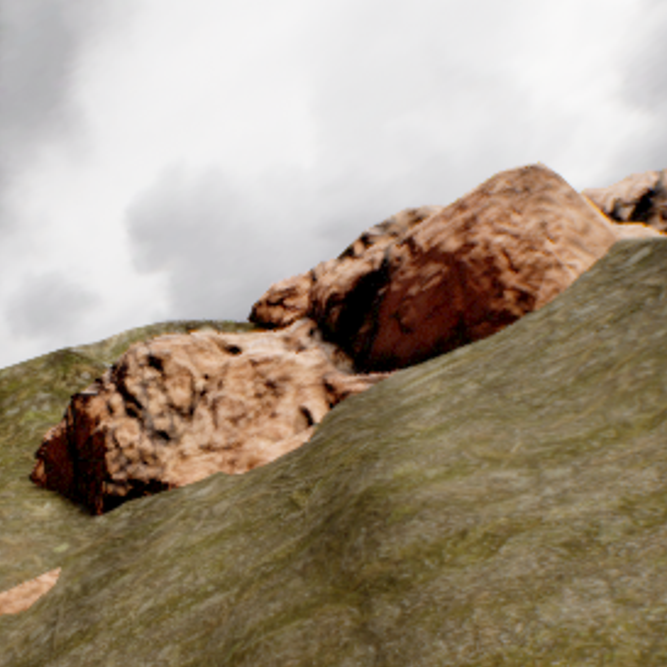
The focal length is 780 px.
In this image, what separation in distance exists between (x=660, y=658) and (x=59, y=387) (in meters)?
45.6

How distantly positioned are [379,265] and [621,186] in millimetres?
34875

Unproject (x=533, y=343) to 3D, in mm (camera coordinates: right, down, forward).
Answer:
(5044, 511, 22683)

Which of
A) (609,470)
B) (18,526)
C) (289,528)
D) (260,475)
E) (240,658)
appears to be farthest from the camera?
(18,526)

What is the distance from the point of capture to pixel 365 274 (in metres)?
32.7

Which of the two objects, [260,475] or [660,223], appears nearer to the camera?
[260,475]

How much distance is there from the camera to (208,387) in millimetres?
31496

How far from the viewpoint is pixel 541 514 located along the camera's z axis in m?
12.7

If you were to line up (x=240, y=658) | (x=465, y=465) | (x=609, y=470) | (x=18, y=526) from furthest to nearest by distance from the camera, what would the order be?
(x=18, y=526), (x=465, y=465), (x=609, y=470), (x=240, y=658)

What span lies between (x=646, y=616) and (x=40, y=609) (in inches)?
655

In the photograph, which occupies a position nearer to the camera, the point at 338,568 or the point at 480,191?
the point at 338,568

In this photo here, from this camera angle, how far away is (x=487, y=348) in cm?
2482

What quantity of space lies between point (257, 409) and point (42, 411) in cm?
2323

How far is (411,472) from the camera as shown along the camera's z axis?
1608 cm

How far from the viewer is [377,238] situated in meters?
54.7

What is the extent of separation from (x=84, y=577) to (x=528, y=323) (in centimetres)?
1491

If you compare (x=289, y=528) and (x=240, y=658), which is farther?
(x=289, y=528)

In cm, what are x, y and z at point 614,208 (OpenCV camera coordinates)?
(1790, -736, 6086)

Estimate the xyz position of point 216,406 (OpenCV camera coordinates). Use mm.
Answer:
(-4556, 2854, 30171)

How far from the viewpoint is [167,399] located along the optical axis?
3142 cm

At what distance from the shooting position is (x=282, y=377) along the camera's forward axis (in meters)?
29.1

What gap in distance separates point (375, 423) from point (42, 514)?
591 inches

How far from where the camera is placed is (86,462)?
100 ft
